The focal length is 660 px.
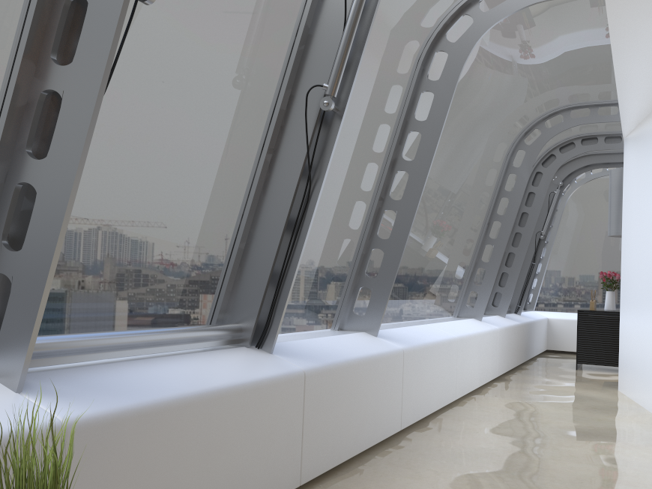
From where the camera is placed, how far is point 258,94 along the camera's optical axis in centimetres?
321

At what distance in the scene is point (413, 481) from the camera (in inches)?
143

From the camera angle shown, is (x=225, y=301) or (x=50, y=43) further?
(x=225, y=301)

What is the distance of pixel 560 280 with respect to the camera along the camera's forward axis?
12.3 metres

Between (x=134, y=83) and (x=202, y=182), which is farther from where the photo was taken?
(x=202, y=182)

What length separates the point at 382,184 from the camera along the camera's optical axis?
190 inches

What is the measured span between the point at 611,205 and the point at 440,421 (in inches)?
223

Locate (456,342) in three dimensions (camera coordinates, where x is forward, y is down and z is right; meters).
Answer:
(6.05, 0.90, 1.19)

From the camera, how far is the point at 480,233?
7.88m

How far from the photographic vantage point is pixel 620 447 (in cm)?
467

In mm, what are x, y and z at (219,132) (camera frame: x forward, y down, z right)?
(3041, -509, -486)

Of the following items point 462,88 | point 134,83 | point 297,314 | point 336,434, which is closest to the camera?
point 134,83

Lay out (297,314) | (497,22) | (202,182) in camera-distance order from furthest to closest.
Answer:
1. (497,22)
2. (297,314)
3. (202,182)

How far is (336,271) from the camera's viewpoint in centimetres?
462

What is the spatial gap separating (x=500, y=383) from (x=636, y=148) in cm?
300

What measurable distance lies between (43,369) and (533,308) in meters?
11.2

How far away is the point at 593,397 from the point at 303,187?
16.3 ft

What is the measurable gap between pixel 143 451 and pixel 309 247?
2088 mm

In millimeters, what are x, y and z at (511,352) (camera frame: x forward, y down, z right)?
(8662, 1421, 2434)

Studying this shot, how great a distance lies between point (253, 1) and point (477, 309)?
18.9 ft

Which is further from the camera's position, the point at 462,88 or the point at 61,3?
the point at 462,88

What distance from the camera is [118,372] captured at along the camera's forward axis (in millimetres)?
2480

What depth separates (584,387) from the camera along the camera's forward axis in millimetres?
7648
